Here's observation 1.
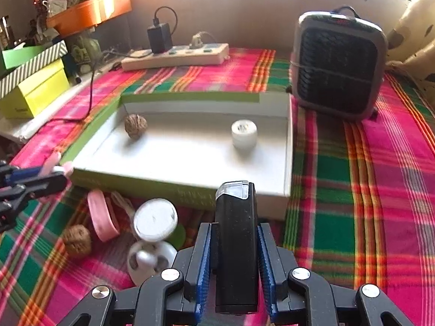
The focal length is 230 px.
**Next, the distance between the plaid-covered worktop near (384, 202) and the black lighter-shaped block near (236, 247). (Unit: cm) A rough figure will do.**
17cm

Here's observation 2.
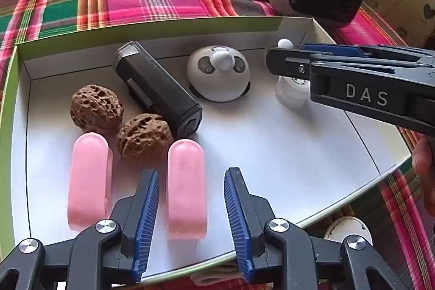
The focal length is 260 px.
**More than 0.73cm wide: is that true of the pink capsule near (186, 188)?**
Yes.

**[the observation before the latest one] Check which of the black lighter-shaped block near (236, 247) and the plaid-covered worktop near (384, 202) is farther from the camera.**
The farther one is the plaid-covered worktop.

